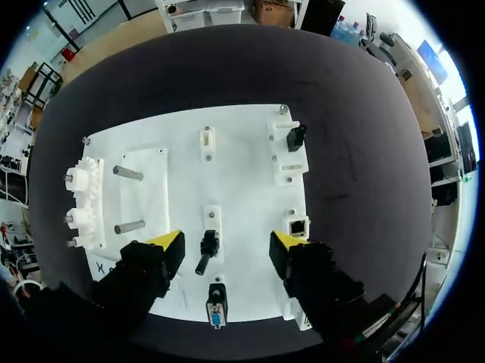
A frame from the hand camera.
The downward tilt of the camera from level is 83°.
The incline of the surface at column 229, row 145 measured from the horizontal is 0°.
